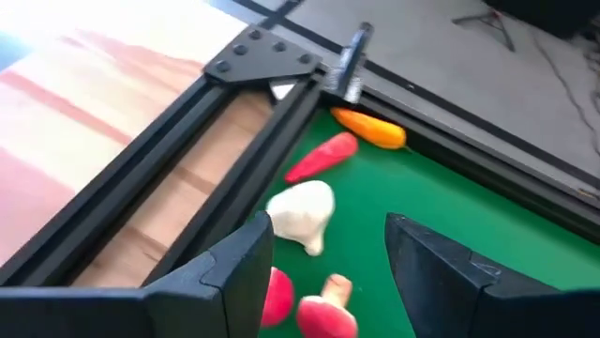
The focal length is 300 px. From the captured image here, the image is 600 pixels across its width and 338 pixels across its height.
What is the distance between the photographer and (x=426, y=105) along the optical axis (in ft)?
4.808

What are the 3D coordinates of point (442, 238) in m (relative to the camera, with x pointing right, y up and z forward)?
(0.038, -0.018, 0.083)

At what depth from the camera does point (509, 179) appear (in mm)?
204

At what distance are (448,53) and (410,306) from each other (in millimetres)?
1935

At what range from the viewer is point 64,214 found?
144mm

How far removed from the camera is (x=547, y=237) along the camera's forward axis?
20.7 cm

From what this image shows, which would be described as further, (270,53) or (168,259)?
(270,53)

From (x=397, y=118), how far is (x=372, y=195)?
57 mm

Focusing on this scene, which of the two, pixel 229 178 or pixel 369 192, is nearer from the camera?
pixel 229 178

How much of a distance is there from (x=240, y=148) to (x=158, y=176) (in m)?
0.053

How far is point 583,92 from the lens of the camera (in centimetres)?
175.6

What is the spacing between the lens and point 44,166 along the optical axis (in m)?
0.173

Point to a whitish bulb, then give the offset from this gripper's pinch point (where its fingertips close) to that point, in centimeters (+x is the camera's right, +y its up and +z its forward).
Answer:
(302, 213), offset (-1.0, -0.3, 5.2)

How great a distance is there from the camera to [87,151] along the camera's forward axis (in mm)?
181

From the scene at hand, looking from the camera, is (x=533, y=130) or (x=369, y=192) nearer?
(x=369, y=192)

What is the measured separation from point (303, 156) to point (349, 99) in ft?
0.159

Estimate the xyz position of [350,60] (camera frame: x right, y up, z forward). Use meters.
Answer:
(0.033, 0.078, 0.212)

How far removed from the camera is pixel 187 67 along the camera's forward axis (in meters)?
0.226
